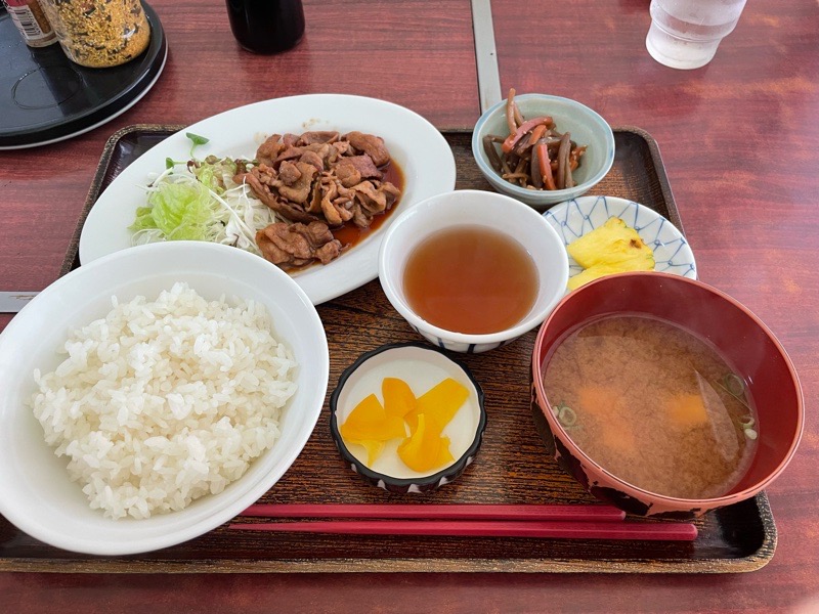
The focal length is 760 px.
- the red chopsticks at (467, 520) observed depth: 36 centimetres
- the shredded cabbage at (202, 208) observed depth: 48 centimetres
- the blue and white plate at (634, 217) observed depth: 46 centimetres
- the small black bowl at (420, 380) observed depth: 40 centimetres
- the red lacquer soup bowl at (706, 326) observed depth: 38 centimetres
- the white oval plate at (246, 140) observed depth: 51 centimetres
